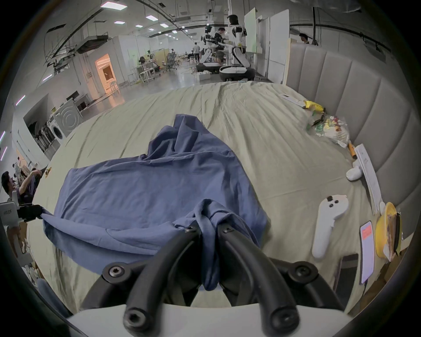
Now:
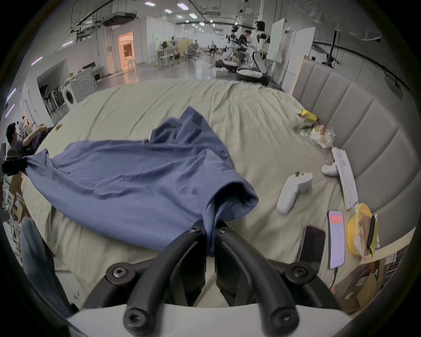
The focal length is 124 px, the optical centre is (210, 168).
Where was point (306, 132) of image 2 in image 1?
[320, 130]
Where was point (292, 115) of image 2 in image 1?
[298, 110]
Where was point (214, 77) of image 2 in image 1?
[199, 82]
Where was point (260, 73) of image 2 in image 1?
[244, 68]
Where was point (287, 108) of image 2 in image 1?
[289, 102]
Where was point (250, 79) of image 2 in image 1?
[235, 76]
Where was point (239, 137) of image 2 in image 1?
[250, 161]
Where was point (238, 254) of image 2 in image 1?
on the gripper
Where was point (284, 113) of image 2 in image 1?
[289, 111]
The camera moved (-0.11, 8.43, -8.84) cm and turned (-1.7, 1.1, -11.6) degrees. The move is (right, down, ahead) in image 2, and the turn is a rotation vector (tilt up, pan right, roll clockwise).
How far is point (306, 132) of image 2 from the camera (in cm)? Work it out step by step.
In image 1: (320, 130)
Lens distortion: too large to triangulate
Depth by eye ≈ 41.5 cm
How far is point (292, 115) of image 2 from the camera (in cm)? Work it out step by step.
In image 1: (298, 110)
Lens distortion: too large to triangulate
Depth by eye ≈ 49.4 cm
